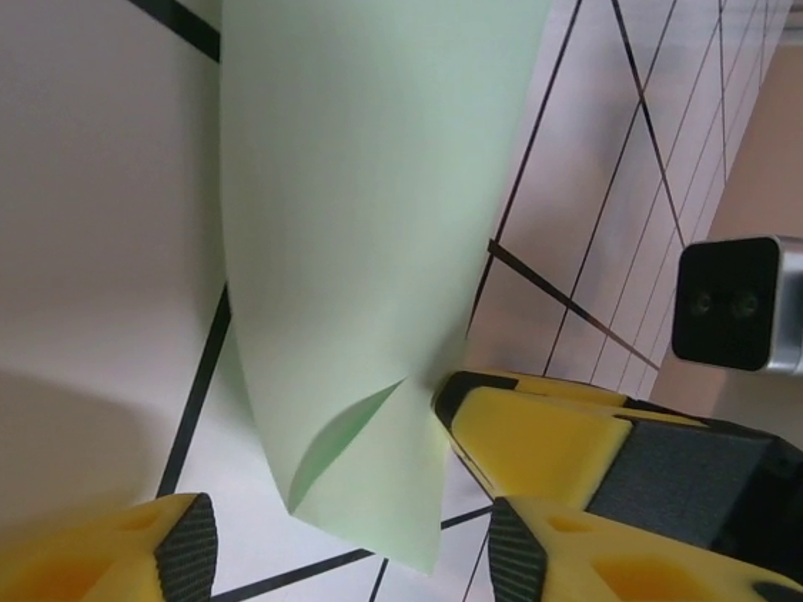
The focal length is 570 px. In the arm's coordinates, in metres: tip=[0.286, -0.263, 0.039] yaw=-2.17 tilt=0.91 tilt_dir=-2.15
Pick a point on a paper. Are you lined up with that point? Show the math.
Paper: at (372, 89)
Spot straight below the gripper: (231, 448)
Gap right in the picture ≈ 0.043 m
Gap up in the picture ≈ 0.063 m
Picture right, in the arm's axes = (cos(yaw), sin(yaw)) = (cos(-2.17), sin(-2.17)) = (-0.564, -0.826)
Picture up, in the arm's axes = (-sin(yaw), cos(yaw)) = (0.826, -0.564)
Move = gap right × picture right + gap up × picture up = 0.043 × (-0.564, -0.826) + 0.063 × (0.826, -0.564) = (0.028, -0.071) m
Target = tip + move = (0.286, -0.263) + (0.028, -0.071) = (0.314, -0.334) m
Length of the move = √(0.028² + (-0.071)²) = 0.076 m
Lined up (within 0.02 m)? 0.076 ≥ 0.02, so no
